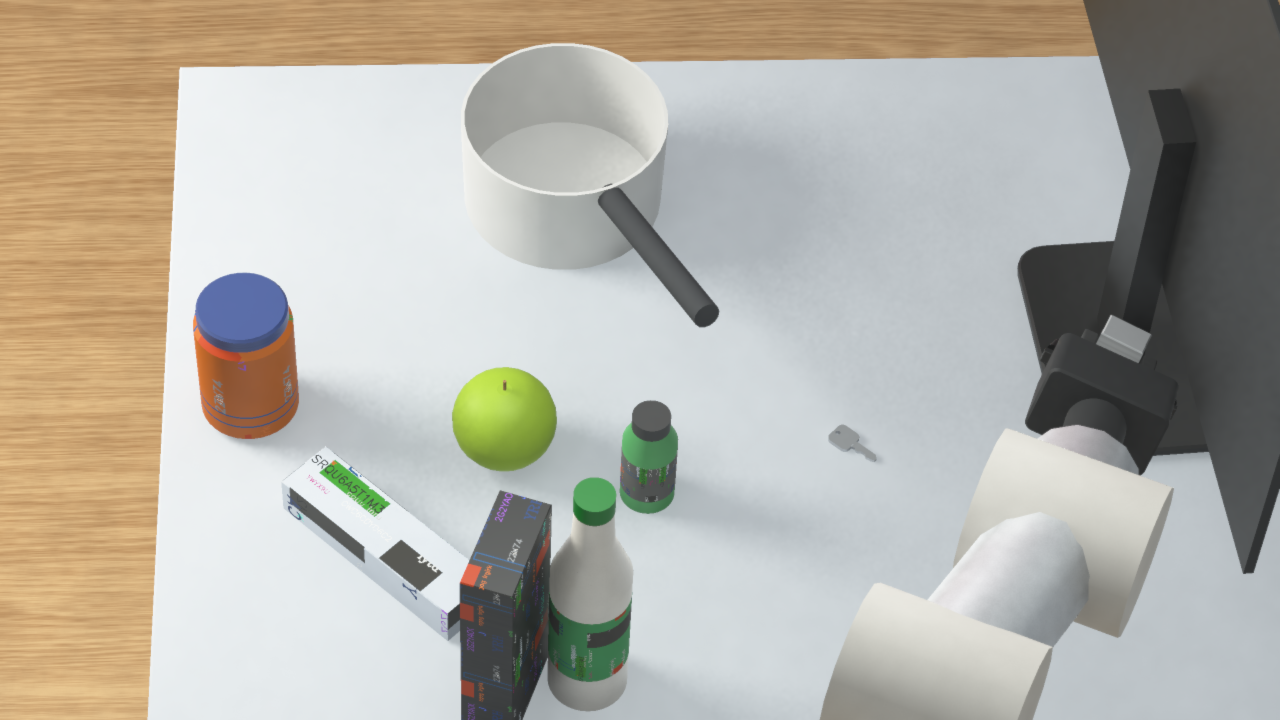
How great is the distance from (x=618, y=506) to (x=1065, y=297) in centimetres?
42.4

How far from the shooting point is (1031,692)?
1.94 m

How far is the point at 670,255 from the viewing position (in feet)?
8.56

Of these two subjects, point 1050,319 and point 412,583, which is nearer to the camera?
point 412,583

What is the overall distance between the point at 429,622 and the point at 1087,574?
2.124 feet

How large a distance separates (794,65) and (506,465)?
524 millimetres

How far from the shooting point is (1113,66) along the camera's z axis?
2715mm

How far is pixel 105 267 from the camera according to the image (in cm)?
369.5

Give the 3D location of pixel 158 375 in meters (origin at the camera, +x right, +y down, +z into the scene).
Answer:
(-0.521, 0.017, 3.602)

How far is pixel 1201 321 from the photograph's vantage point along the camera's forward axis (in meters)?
2.50

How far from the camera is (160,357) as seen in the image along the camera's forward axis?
3.62 meters

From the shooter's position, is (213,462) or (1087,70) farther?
(1087,70)

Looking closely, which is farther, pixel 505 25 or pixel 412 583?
pixel 505 25

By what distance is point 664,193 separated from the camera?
110.24 inches

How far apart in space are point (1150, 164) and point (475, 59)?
152.8 centimetres

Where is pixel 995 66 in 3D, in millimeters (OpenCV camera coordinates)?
(311, -256, 2906)

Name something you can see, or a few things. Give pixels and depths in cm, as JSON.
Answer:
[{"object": "monitor", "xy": [1190, 234], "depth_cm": 251.6}, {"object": "bottle", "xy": [590, 605], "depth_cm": 236.7}]

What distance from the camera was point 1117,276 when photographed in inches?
103.98
